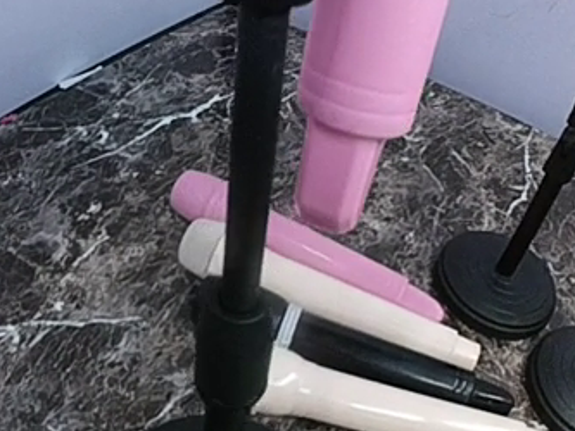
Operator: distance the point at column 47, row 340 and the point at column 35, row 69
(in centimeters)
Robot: I get 36.0 centimeters.
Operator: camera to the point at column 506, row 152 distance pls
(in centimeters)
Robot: Its depth is about 65.3 centimeters.
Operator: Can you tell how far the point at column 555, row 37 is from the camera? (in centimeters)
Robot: Estimated at 70.3 centimeters.
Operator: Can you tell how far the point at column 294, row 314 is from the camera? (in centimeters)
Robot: I'd estimate 39.1 centimeters.
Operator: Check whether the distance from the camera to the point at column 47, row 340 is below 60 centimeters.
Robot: yep
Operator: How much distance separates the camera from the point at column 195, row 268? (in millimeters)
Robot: Looks like 425 millimeters.
